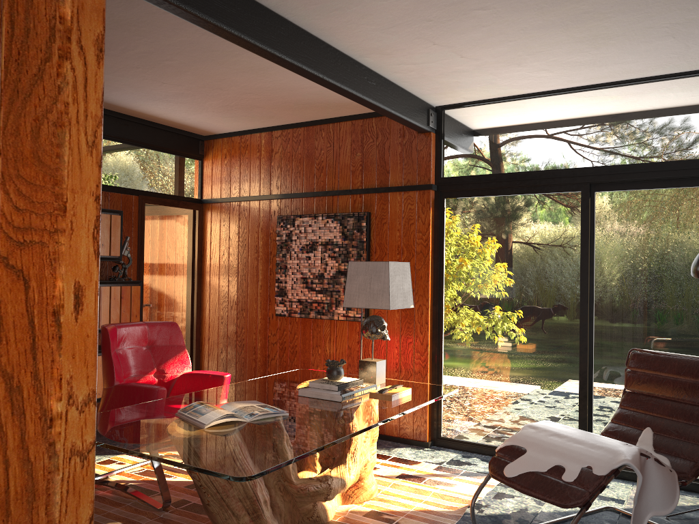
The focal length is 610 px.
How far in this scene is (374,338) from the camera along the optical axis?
3597 mm

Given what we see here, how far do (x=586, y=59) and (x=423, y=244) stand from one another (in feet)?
5.55

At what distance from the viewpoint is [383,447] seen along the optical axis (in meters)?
4.51

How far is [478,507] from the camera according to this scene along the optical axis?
3373mm

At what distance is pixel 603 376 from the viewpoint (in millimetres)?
4014

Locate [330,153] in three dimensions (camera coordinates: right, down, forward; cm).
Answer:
(-16, -91, 504)

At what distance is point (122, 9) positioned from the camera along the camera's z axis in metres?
2.99

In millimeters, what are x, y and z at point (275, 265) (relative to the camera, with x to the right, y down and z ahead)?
(-650, 27, 5315)

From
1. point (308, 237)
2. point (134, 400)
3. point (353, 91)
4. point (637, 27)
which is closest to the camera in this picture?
point (637, 27)

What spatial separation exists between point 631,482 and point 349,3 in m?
3.31

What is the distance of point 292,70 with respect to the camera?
3.21 metres

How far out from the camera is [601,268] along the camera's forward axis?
4032 millimetres

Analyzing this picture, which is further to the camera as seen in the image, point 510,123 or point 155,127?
point 155,127

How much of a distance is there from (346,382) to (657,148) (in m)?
2.46

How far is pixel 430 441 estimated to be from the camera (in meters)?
4.55

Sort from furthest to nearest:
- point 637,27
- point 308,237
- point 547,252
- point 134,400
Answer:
1. point 308,237
2. point 547,252
3. point 134,400
4. point 637,27

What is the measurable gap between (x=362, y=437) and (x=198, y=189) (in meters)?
3.28

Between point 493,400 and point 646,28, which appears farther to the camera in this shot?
point 493,400

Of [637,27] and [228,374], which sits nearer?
[637,27]

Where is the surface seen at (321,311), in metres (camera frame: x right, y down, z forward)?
(-0.23, 0.41, 4.97)

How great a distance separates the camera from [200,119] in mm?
5158

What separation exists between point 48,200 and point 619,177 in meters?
3.80

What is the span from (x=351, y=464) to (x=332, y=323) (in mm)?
1825
